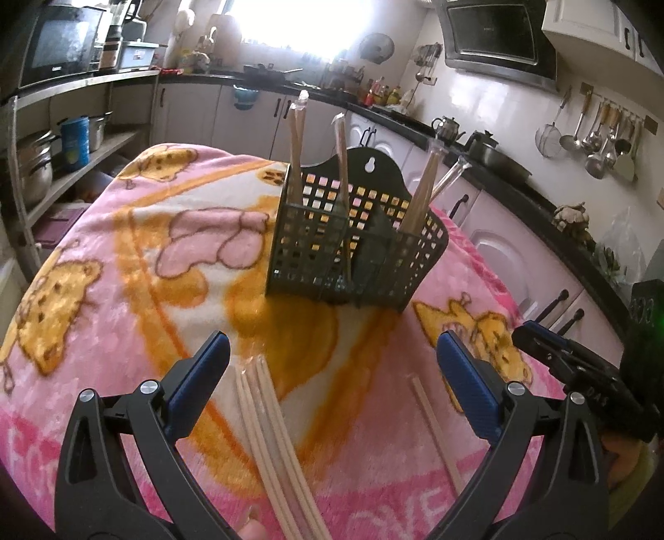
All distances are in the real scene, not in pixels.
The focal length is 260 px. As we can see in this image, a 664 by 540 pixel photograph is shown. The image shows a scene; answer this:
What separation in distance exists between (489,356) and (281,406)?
0.939ft

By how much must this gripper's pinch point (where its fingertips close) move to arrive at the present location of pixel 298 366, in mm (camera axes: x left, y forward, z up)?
(30, 88, -57)

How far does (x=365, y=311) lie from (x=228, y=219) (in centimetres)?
22.8

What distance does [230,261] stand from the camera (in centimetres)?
29.1

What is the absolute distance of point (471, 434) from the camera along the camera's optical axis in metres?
0.197

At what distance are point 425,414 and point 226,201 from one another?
40.7 cm

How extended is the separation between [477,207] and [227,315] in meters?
0.673

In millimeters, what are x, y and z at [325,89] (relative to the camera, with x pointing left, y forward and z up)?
(49, 1626, 1334)

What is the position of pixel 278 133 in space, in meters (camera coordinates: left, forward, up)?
(0.341, 1.478, 0.848)

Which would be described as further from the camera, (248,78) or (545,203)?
(248,78)

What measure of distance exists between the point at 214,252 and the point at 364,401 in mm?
239

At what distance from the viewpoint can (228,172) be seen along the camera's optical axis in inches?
18.76

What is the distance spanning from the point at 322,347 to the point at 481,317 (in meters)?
0.280

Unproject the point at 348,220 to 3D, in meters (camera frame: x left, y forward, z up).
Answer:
(-0.015, 0.229, 0.040)

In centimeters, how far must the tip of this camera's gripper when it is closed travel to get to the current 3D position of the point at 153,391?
9.1

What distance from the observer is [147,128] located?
111.5 cm

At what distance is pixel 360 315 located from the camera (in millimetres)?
292

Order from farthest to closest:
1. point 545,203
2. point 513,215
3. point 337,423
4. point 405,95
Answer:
point 405,95 > point 545,203 > point 513,215 > point 337,423

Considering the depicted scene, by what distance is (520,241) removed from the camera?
491mm

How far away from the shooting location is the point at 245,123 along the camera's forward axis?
1.367 m

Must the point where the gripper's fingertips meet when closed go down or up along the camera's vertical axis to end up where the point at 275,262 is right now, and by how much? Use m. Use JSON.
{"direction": "up", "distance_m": 0.038}

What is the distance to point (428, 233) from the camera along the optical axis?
290 millimetres

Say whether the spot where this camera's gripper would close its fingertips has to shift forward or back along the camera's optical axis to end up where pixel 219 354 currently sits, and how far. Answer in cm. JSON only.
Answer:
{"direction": "back", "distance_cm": 3.3}

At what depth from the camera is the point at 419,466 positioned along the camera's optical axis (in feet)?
0.542

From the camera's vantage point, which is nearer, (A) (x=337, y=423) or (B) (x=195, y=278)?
(A) (x=337, y=423)

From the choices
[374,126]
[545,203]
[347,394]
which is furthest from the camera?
[374,126]
